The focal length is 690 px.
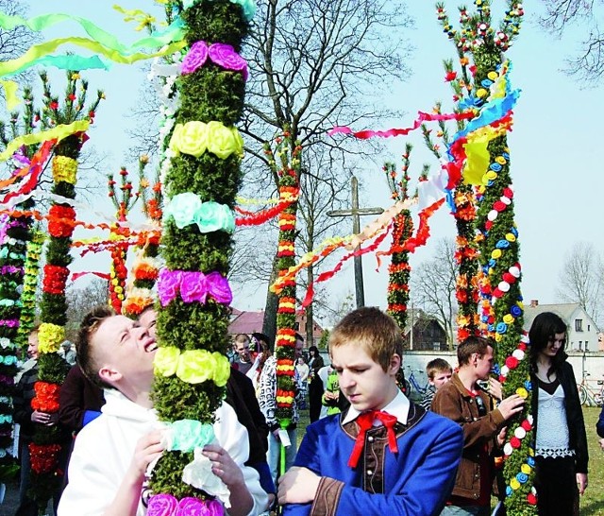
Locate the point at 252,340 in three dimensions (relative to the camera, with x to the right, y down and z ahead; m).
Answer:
(-0.81, 1.35, 11.18)

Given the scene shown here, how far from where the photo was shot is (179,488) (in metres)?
2.21

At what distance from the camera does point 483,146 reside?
3.58m

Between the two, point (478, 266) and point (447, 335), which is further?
point (447, 335)

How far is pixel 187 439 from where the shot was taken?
2203mm

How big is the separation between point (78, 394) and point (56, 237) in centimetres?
256

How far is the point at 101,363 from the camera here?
2816mm

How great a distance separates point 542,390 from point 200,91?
4.41 metres

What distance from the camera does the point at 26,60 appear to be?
2350mm

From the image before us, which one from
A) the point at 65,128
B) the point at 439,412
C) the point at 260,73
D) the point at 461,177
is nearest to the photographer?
the point at 65,128

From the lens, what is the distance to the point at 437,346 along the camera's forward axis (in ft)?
240

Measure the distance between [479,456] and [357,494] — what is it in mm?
2679

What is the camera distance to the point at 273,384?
32.1ft

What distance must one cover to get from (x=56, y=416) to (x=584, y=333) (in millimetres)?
78821

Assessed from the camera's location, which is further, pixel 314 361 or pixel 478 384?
pixel 314 361

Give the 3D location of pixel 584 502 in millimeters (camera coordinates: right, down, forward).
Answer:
(3733, 3222, 9062)

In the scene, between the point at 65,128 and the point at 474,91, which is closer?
the point at 65,128

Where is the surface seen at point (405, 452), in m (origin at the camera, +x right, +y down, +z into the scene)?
(0.37, 0.70, 2.47)

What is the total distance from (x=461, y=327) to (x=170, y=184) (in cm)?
872

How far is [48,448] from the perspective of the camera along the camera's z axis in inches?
292

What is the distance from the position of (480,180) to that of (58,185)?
215 inches

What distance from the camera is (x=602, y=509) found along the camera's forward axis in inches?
338

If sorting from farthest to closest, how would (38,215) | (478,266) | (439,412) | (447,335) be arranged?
(447,335), (478,266), (38,215), (439,412)
